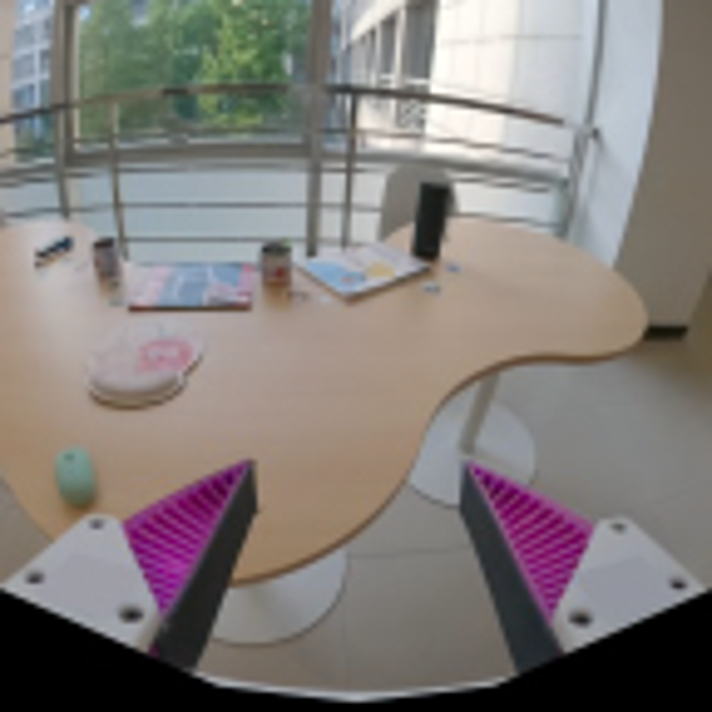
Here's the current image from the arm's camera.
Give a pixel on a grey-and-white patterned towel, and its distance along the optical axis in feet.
grey-and-white patterned towel not found

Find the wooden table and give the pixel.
(x=348, y=378)

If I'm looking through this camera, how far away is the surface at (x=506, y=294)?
about 3.4 feet

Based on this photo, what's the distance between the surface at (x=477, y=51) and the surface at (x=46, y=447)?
about 9.8 feet

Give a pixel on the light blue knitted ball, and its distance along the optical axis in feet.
not found

